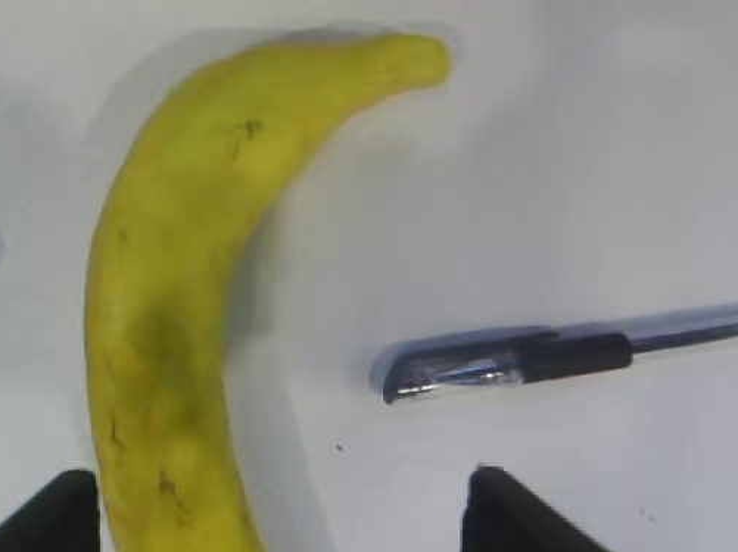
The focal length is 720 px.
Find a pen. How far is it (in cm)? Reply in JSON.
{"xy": [551, 354], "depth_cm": 19.3}
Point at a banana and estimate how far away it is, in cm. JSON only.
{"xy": [211, 161], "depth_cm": 15.4}
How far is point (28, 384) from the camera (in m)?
0.188
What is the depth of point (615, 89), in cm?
19.6
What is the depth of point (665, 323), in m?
0.202
